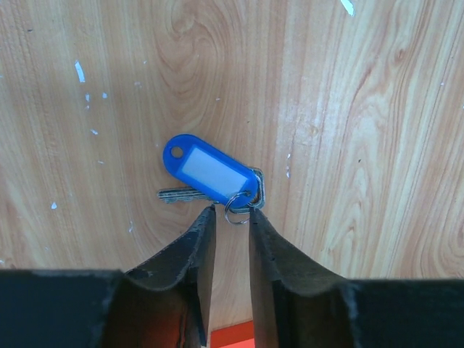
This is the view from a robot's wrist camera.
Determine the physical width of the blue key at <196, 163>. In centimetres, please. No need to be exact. 2
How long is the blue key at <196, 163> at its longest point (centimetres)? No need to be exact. 5
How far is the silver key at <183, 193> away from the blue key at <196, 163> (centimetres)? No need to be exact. 2
